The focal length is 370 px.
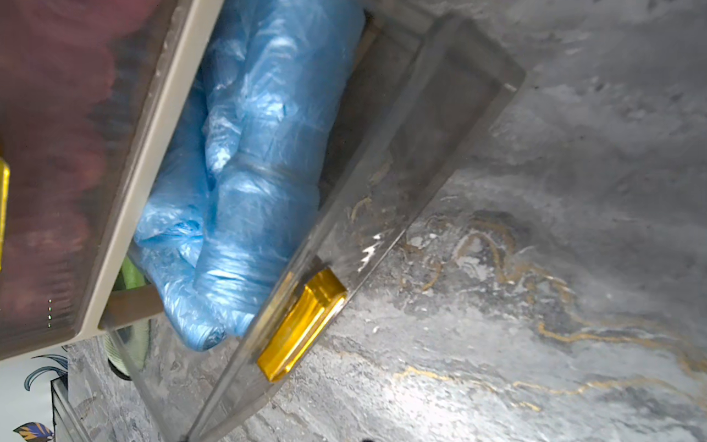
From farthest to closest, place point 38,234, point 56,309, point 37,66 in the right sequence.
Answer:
1. point 56,309
2. point 38,234
3. point 37,66

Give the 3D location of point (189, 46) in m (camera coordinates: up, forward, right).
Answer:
(0.049, 0.108, -0.050)

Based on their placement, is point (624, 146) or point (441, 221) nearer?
point (624, 146)

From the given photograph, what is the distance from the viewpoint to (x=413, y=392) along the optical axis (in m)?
0.165

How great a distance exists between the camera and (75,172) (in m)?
0.107

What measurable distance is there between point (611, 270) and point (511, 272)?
0.087ft

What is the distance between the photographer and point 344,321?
0.181 m

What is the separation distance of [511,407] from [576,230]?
0.207 ft

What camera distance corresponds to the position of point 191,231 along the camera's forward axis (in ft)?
0.452

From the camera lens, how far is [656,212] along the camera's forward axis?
0.125 meters

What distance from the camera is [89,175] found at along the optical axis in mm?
112

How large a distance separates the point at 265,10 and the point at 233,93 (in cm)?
2.4

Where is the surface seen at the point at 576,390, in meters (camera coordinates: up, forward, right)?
(-0.053, 0.136, 0.071)

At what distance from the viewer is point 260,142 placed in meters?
0.120

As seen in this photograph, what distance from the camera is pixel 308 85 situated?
11.8 cm

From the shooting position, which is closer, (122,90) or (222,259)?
(122,90)

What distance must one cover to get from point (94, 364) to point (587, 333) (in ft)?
1.483

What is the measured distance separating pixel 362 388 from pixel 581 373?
0.087 meters

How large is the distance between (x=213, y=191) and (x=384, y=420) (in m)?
0.125

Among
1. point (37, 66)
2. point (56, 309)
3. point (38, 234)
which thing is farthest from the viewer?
point (56, 309)

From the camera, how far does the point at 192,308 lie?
0.444 feet

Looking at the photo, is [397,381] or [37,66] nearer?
[37,66]

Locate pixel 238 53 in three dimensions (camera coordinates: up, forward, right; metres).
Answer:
(0.049, 0.116, -0.037)
